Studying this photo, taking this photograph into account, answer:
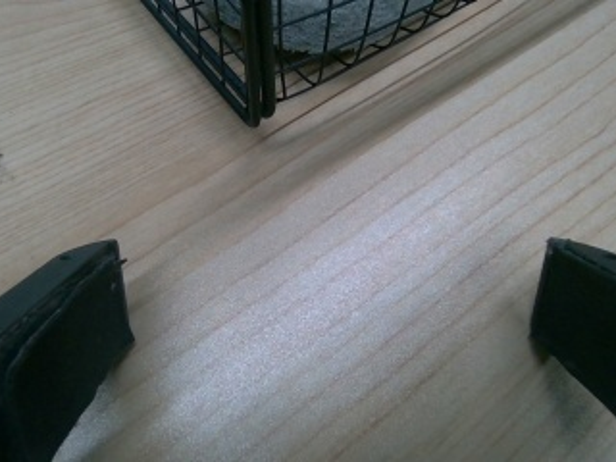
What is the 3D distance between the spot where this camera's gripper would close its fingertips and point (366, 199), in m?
0.021

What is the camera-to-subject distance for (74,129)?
0.124 meters

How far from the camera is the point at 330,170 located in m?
0.121

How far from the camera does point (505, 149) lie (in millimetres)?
127

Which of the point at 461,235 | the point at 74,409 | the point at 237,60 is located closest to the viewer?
the point at 74,409

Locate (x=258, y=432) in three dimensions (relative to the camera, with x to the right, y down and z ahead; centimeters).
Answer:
(-1.1, 4.4, 9.0)

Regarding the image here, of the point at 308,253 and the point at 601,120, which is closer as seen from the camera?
the point at 308,253

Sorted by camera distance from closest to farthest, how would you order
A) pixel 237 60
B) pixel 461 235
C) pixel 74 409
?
pixel 74 409, pixel 461 235, pixel 237 60

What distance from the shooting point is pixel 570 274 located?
7.9cm

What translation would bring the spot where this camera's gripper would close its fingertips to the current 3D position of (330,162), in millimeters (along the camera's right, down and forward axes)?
(3, -27, 8)

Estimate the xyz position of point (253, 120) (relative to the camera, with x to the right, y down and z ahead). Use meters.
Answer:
(-0.015, -0.030, 0.113)

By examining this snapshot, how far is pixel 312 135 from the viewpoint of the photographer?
126mm

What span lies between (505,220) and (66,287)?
0.106 m

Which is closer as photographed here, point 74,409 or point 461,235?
point 74,409

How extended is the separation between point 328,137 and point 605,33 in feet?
0.356

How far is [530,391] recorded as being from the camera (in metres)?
0.096

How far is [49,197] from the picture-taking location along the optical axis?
0.113 metres

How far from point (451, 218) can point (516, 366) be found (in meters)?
0.040

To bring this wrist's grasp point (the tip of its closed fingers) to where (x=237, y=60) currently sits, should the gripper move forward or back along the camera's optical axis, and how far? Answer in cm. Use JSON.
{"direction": "forward", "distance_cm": 2.3}

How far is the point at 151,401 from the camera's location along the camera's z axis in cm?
9.1

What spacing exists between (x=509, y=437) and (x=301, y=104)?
0.340ft

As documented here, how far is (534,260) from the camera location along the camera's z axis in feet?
0.363

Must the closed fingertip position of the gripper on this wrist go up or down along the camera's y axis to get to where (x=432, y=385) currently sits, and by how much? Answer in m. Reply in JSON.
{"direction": "down", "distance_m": 0.028}

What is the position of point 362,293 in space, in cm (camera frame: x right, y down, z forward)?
(1.3, 1.6, 10.5)

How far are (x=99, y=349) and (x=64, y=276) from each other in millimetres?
16

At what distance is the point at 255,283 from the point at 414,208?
0.158 feet

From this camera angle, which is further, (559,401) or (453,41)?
(453,41)
